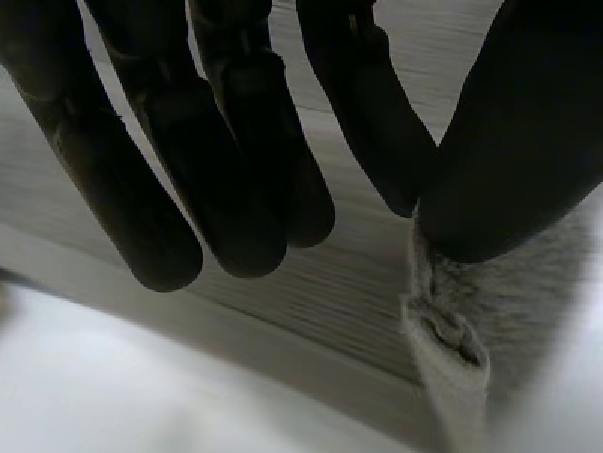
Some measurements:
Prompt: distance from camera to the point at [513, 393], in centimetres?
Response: 18.9

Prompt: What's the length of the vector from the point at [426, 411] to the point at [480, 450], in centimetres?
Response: 2.2

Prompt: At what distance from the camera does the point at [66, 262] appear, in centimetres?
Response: 26.2

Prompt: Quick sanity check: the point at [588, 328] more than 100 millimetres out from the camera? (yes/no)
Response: yes

